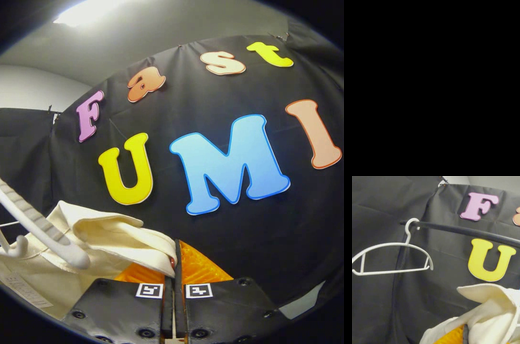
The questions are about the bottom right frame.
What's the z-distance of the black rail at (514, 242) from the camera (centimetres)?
27.1 cm.
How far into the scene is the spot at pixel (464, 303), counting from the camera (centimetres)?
80.3 cm.
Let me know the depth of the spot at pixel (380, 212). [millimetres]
772 mm.
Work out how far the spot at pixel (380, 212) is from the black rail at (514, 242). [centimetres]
88.8 cm.
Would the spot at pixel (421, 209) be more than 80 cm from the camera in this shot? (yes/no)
Yes.
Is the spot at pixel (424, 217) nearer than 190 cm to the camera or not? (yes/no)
Yes.
